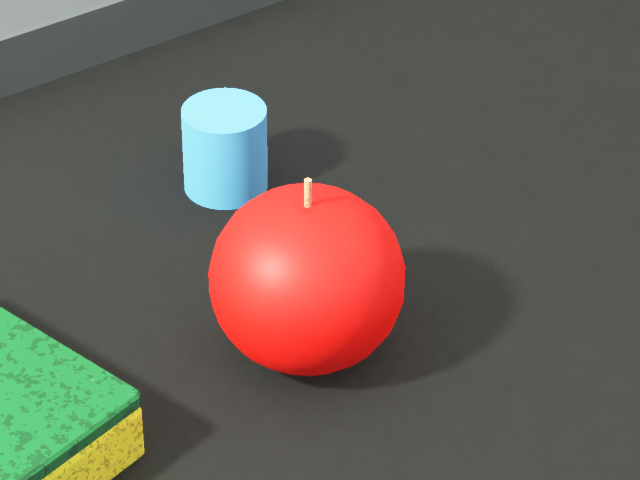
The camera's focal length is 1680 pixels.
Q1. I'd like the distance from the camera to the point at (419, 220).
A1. It's roughly 64.2 centimetres from the lens.

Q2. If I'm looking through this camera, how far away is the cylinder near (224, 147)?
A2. It's about 62.9 centimetres away.

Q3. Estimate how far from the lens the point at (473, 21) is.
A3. Depth: 76.6 centimetres.

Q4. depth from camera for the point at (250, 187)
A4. Approximately 64.4 centimetres.

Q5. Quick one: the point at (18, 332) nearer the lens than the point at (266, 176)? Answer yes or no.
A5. yes

